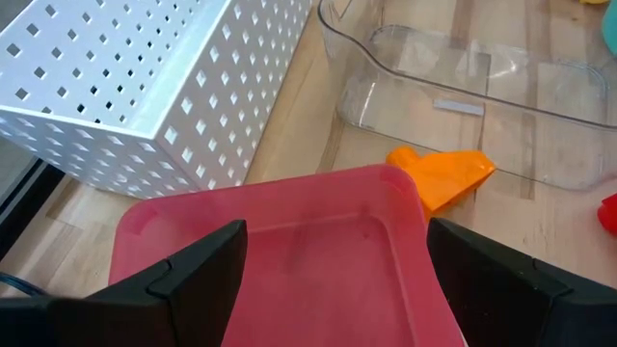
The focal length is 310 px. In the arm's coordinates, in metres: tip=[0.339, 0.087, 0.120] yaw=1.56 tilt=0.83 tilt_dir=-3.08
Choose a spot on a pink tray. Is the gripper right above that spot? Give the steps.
Pink tray: pixel (339, 289)
Where the gripper would land: (341, 287)
Error right in the image ~ -0.001 m
Error up in the image ~ -0.002 m
Image right, in the arm's axes = (cos(yaw), sin(yaw)) = (cos(1.56), sin(1.56)) = (0.011, 1.000)
Image up, in the arm's axes = (-sin(yaw), cos(yaw)) = (-1.000, 0.011)
Move = error right * image right + error up * image up = -0.001 * (0.011, 1.000) + (-0.002) * (-1.000, 0.011) = (0.002, -0.001) m
Goal = tip + move = (0.339, 0.087) + (0.002, -0.001) = (0.341, 0.086) m
Distance to move = sqrt(0.002**2 + (-0.001)**2) = 0.002 m
Lined up (within 0.02 m)? 0.002 < 0.02, so yes
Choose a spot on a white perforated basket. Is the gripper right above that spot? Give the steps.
White perforated basket: pixel (140, 80)
Where the gripper would land: (341, 287)
Error right in the image ~ -0.193 m
Error up in the image ~ 0.199 m
Image right, in the arm's axes = (cos(yaw), sin(yaw)) = (cos(1.56), sin(1.56)) = (0.011, 1.000)
Image up, in the arm's axes = (-sin(yaw), cos(yaw)) = (-1.000, 0.011)
Move = error right * image right + error up * image up = -0.193 * (0.011, 1.000) + 0.199 * (-1.000, 0.011) = (-0.201, -0.191) m
Goal = tip + move = (0.339, 0.087) + (-0.201, -0.191) = (0.138, -0.104) m
Distance to move = sqrt((-0.201)**2 + (-0.191)**2) = 0.277 m
Lined up (within 0.02 m)? 0.277 >= 0.02, so no
